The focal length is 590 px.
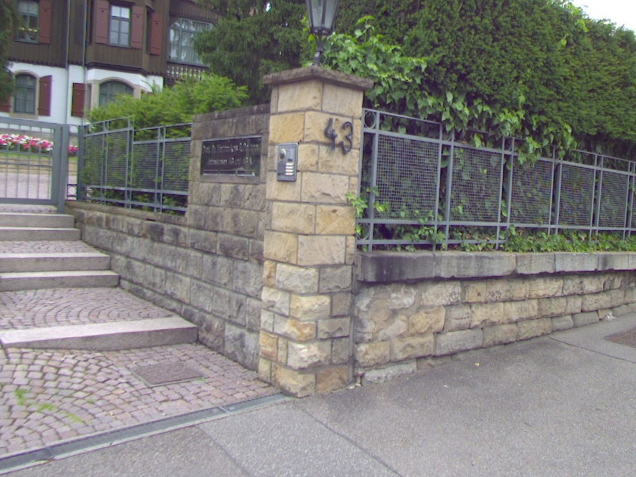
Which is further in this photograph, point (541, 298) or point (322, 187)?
point (541, 298)

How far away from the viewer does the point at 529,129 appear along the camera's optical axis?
5.50m

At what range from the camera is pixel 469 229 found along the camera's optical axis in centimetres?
521

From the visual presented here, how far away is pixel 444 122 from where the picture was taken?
15.8 ft

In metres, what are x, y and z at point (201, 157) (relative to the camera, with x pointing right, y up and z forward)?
(-1.03, 0.69, 5.26)

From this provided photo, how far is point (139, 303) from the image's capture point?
5.79 meters

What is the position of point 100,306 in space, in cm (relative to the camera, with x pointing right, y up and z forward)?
(-201, -60, 558)

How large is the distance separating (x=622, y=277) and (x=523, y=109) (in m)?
2.69

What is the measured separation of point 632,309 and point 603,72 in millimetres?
2745

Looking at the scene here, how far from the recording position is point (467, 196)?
5.15 meters

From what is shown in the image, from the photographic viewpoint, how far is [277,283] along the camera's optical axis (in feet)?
13.8

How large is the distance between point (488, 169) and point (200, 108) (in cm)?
278

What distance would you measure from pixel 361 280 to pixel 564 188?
10.1 feet

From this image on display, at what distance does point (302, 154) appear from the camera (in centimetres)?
396

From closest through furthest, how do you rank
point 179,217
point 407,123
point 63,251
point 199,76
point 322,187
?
point 322,187, point 407,123, point 179,217, point 199,76, point 63,251

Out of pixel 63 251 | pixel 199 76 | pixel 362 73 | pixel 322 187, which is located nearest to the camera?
pixel 322 187

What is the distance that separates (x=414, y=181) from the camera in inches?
189

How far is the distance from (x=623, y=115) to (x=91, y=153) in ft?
21.8

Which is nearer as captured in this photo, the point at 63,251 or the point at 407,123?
the point at 407,123

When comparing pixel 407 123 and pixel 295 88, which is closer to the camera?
pixel 295 88

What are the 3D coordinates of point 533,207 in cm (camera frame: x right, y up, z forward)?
(213, 30, 576)

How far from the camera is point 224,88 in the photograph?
19.1 feet

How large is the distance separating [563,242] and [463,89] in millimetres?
2078
